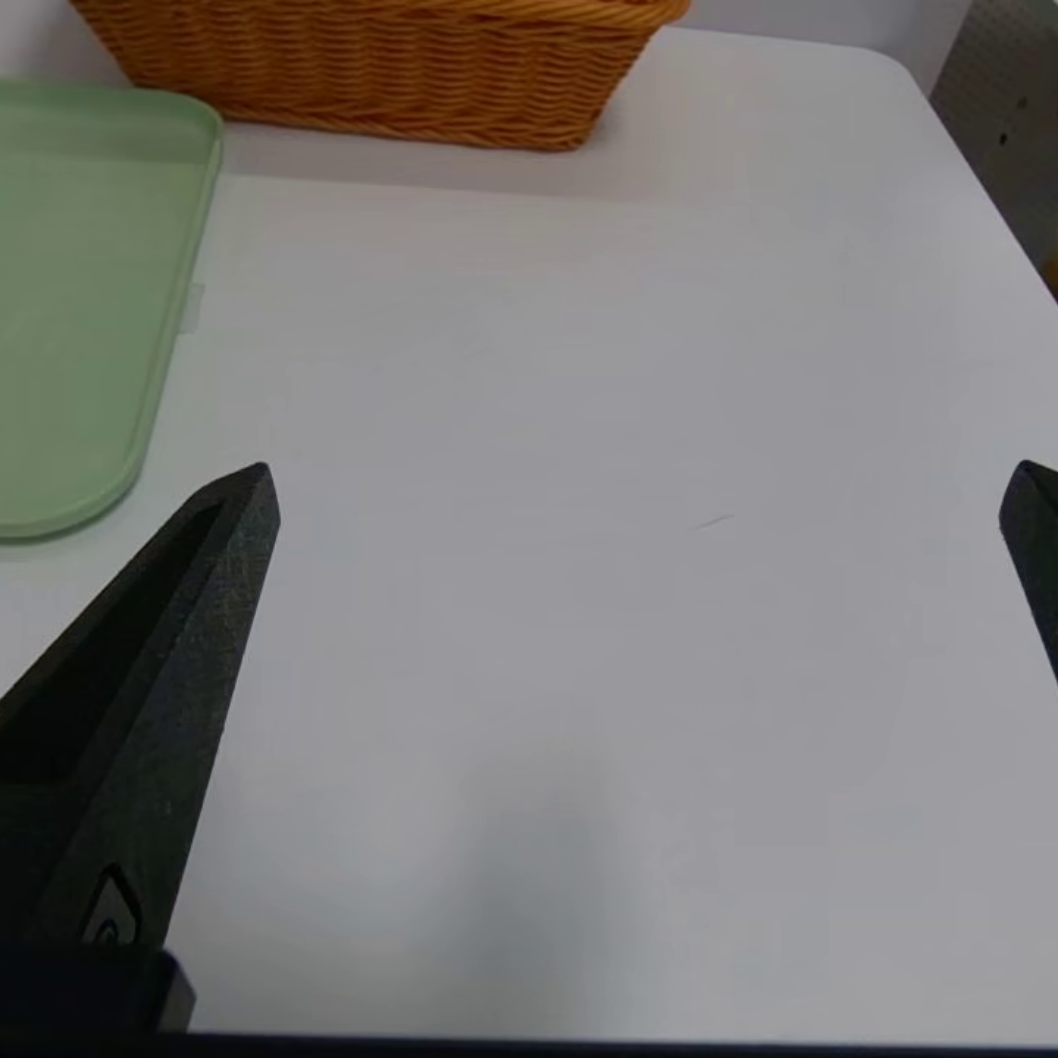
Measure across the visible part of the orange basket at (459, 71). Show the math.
Actual size ≈ 23.3 cm
Opposite edges: (127, 74), (625, 74)
Size in the image = 625 - 127 = 498 px
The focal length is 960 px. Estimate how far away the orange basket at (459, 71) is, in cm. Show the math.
Distance from the camera = focal length · actual size / size in the image = 960 · 23.3 / 498 = 44.9 cm
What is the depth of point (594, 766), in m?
0.275
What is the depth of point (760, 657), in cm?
30.6
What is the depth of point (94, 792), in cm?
7.1
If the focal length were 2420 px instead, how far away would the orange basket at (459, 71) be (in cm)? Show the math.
Distance from the camera = focal length · actual size / size in the image = 2420 · 23.3 / 498 = 113.2 cm
